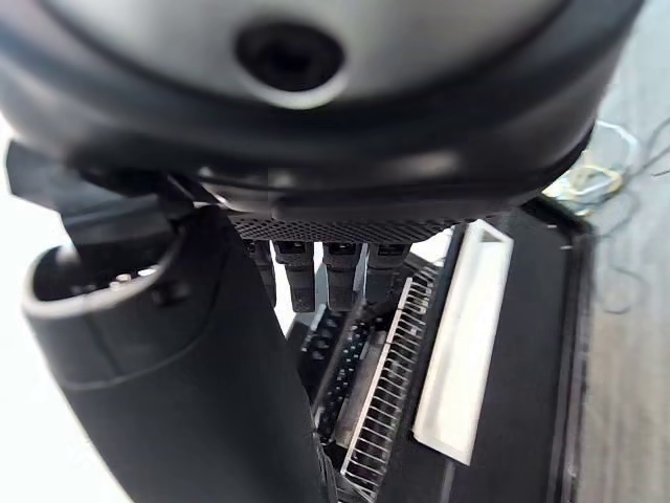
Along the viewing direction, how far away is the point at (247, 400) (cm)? 6.5 centimeters
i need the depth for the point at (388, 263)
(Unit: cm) 14.0 centimeters
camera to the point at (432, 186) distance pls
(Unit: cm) 6.1 centimeters
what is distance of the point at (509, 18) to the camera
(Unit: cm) 3.9 centimeters
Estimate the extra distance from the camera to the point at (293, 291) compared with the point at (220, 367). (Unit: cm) 10.7 centimeters
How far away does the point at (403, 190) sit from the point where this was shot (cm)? 6.1 centimeters
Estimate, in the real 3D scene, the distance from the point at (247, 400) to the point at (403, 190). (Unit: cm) 5.3 centimeters
